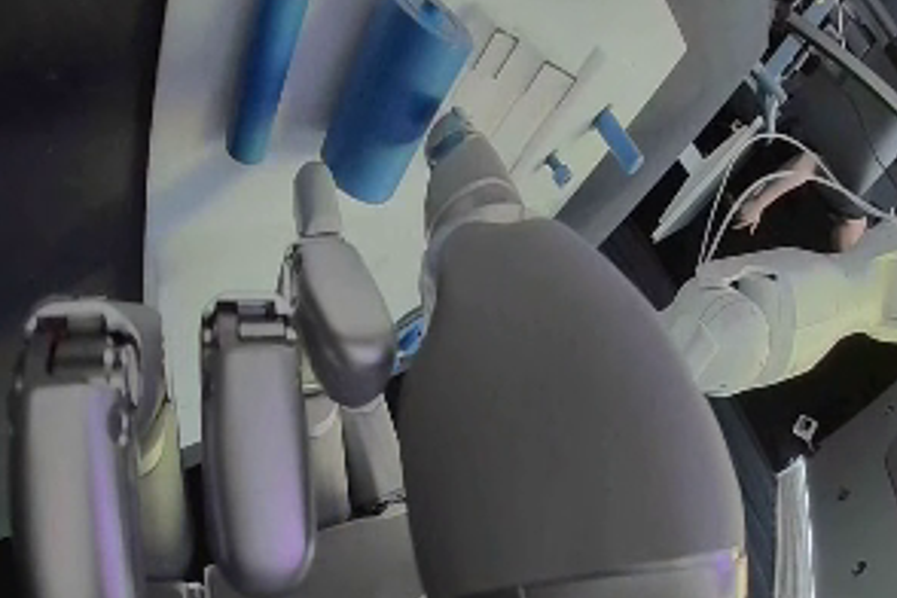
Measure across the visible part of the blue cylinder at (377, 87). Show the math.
Physical size ≈ 2.9 cm
Endpoints: (349, 73), (430, 114)
Size in the image = √((430 - 349)² + (114 - 73)²) = 91 px
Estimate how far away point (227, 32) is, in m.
0.104
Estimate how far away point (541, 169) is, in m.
0.292
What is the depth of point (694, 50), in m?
0.326
